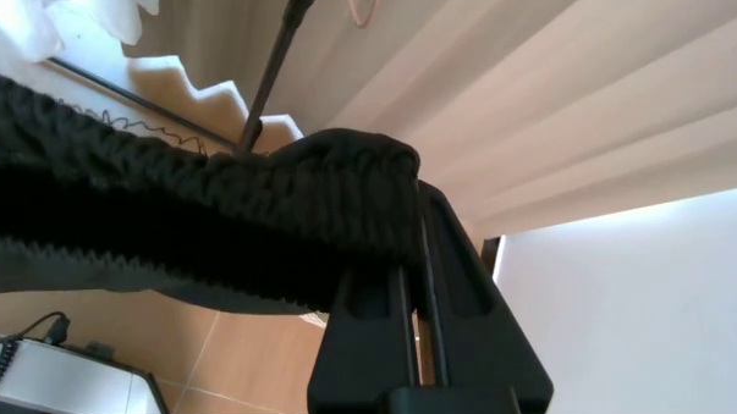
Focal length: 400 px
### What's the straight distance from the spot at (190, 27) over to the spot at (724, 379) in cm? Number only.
136

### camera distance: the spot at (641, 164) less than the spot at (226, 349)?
Yes.

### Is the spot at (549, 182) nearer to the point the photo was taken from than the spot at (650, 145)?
No.

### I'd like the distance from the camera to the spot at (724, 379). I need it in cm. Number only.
75

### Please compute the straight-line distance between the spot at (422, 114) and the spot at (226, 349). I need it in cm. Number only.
83

